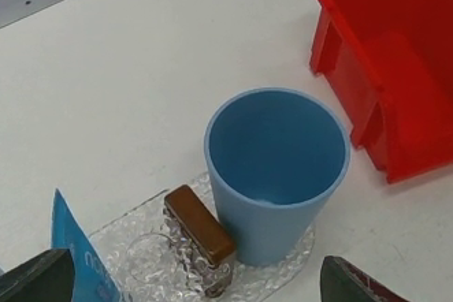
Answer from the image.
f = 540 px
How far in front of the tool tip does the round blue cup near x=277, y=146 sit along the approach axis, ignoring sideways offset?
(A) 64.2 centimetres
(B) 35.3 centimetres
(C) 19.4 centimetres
C
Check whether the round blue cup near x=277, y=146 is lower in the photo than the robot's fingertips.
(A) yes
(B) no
B
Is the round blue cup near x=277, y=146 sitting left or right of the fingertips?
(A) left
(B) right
B
